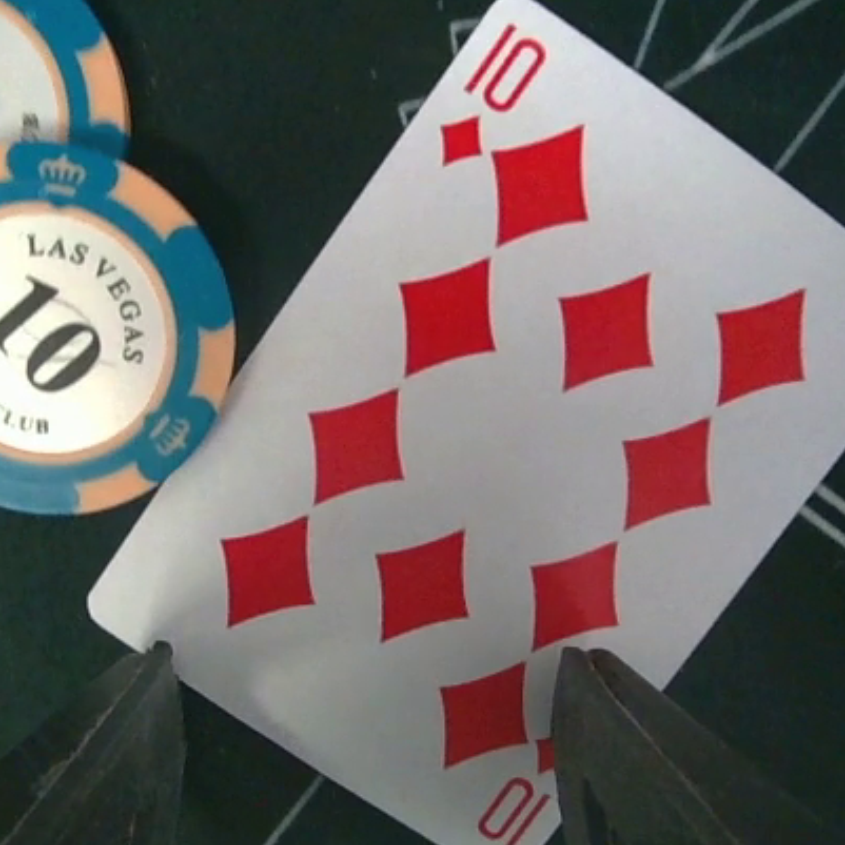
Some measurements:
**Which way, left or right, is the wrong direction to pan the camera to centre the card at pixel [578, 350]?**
Left.

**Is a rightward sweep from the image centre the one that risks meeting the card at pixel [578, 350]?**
Yes.

